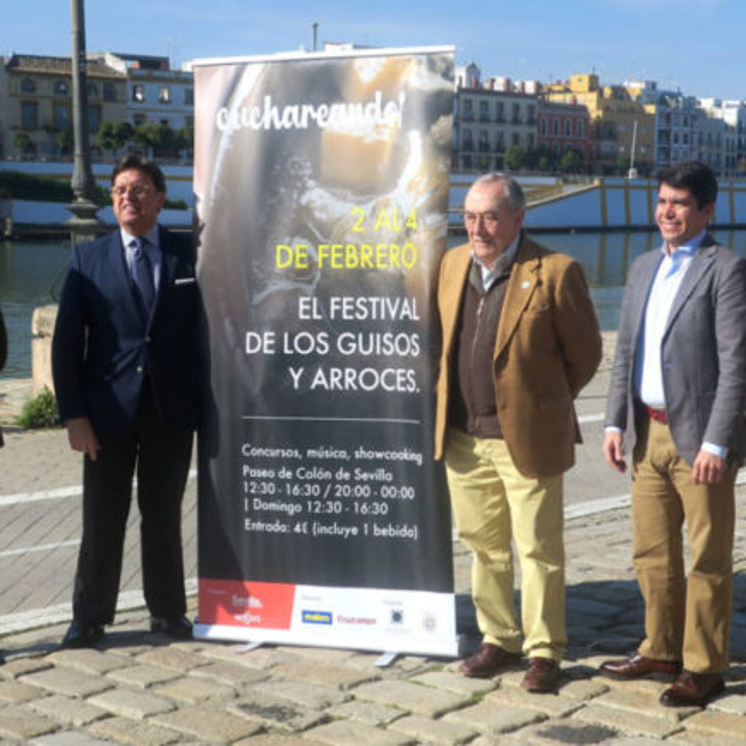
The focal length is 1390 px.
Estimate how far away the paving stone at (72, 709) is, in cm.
460.5
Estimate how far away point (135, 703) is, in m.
4.676
